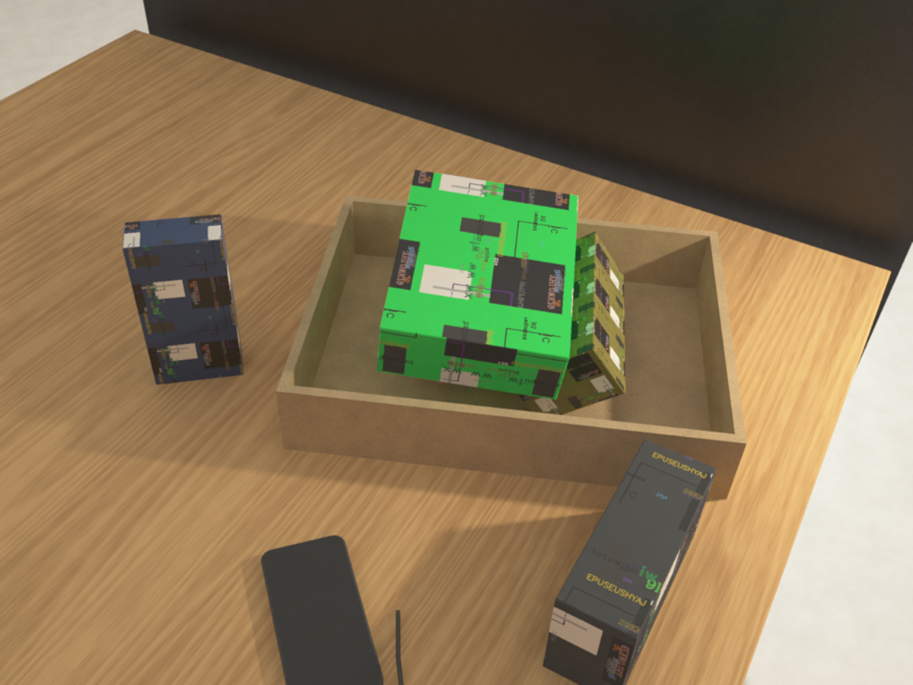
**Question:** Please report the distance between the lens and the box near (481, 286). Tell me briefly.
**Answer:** The range from the camera to the box near (481, 286) is 86.3cm.

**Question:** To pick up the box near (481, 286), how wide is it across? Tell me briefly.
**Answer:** The breadth of the box near (481, 286) is about 16.2cm.

